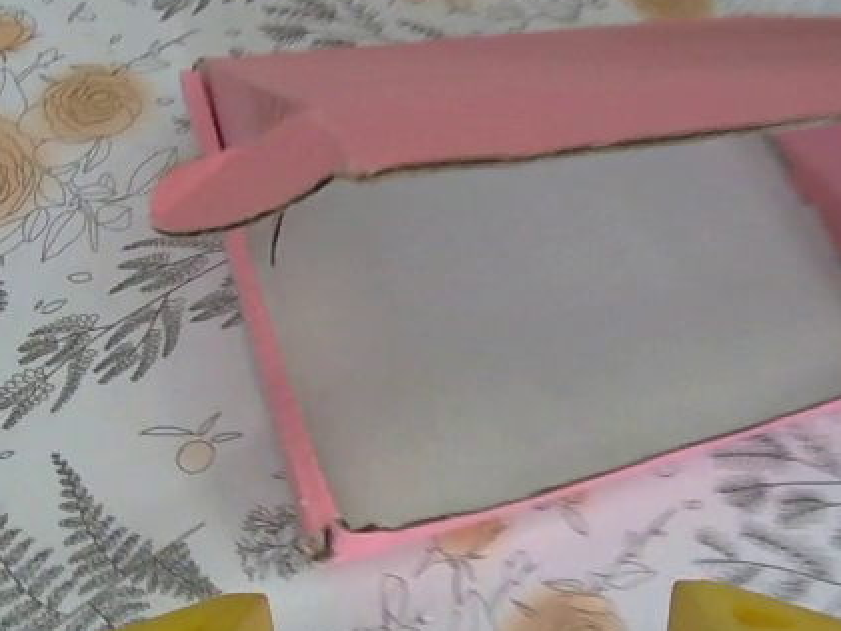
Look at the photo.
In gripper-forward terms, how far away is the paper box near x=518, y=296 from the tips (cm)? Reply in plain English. Looks like 13.7 cm.
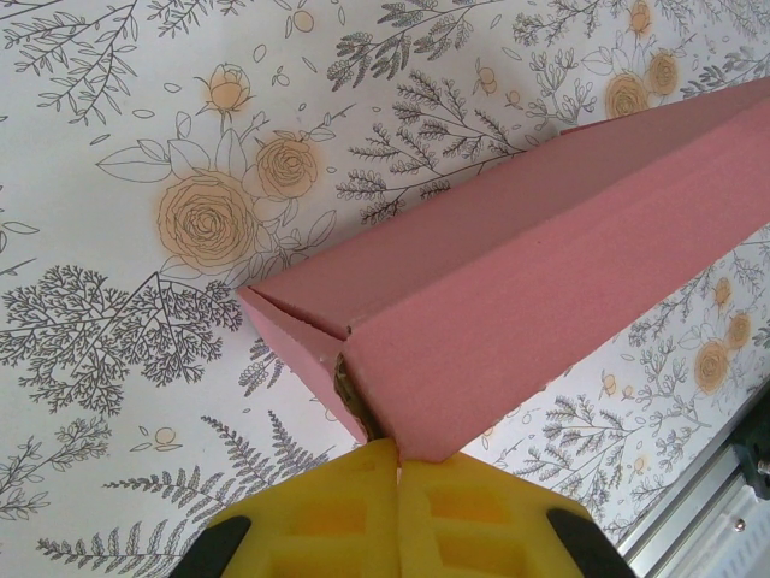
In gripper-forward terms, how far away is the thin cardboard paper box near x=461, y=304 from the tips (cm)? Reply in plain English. Looks like 1.3 cm.
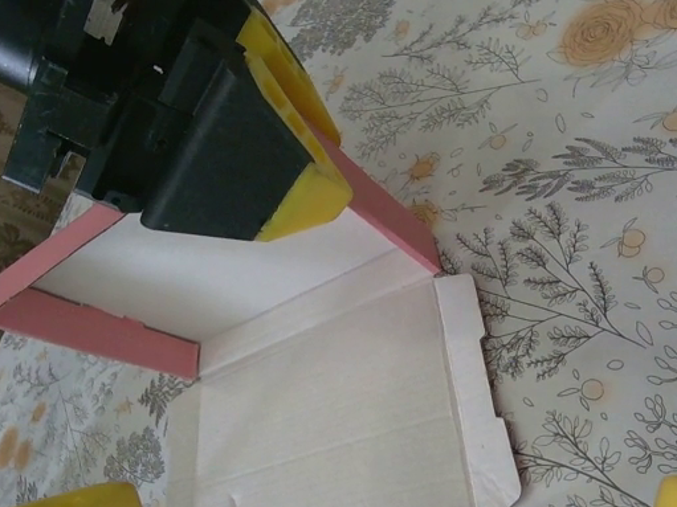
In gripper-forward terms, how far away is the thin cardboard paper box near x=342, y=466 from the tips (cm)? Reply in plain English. Looks like 14.0 cm.
